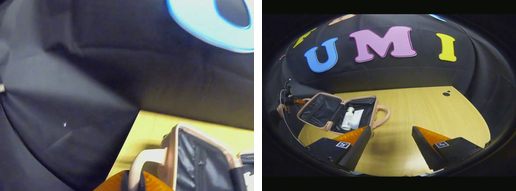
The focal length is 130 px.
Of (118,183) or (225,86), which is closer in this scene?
(118,183)

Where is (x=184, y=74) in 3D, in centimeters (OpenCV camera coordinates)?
(14.5, -6.7, 30.9)

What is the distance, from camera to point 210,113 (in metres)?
0.36

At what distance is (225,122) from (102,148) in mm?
483

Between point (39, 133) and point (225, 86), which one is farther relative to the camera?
point (39, 133)

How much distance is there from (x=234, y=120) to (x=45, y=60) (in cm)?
69.6

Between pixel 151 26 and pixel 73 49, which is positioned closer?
pixel 151 26

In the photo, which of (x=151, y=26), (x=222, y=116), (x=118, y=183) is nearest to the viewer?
(x=118, y=183)

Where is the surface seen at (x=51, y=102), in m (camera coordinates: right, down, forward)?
(-0.274, 0.015, 0.414)

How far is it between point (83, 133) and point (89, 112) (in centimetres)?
11.4

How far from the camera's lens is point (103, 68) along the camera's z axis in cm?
37.1

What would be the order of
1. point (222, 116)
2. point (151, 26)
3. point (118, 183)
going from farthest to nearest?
point (222, 116) > point (151, 26) > point (118, 183)

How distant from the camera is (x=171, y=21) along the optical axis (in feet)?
0.76

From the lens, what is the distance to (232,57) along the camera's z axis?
228mm

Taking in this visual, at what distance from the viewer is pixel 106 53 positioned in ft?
1.10

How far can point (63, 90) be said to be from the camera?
41.6 centimetres

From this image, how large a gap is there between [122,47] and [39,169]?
566 mm

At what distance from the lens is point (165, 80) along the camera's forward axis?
337 millimetres

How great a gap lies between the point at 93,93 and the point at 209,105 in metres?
0.38

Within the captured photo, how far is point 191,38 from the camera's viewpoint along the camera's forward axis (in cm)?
24.4

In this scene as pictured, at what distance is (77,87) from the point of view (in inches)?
16.48

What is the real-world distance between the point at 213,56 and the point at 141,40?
6.99 inches

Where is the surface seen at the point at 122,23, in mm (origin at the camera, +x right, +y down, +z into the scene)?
(-16, -199, 270)
